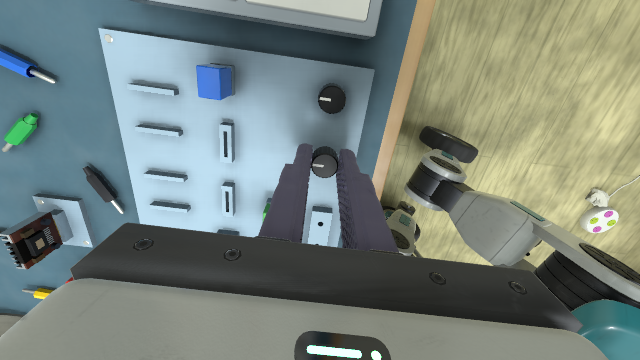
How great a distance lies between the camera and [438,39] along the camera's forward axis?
0.894m

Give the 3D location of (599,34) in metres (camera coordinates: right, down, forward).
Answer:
(0.963, -0.501, 0.882)

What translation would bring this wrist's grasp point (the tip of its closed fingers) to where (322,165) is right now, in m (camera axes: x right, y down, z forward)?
(-0.002, 0.005, -0.012)

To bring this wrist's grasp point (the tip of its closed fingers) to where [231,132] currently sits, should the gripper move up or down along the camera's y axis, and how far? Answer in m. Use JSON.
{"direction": "up", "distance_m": 0.024}

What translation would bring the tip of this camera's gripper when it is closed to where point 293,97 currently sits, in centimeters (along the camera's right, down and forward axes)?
(-2.6, -5.2, 0.3)

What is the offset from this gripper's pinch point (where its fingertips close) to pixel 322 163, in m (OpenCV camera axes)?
(-0.002, 0.003, -0.013)

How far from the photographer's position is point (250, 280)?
6.4 centimetres

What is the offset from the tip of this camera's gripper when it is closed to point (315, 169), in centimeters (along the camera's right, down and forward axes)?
(-0.7, 0.8, -1.1)

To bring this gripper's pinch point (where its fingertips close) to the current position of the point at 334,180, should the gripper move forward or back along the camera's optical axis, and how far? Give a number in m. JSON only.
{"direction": "forward", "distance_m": 0.036}

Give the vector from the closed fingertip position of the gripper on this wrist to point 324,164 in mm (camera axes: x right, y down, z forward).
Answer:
(0, 4, -13)

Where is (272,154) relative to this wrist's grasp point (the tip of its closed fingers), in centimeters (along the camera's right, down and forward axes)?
(-4.7, -0.7, 2.5)

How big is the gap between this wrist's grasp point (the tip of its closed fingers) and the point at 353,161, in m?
0.034

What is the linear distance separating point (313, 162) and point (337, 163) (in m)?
0.018

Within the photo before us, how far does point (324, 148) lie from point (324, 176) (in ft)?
0.072

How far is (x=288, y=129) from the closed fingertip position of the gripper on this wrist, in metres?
0.044

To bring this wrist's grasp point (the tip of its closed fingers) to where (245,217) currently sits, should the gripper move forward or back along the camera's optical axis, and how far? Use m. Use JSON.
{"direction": "forward", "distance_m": 0.056}

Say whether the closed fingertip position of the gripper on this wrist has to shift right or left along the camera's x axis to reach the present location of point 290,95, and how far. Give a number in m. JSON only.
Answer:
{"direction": "left", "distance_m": 0.028}

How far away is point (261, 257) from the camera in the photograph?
71mm

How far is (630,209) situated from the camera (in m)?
1.189
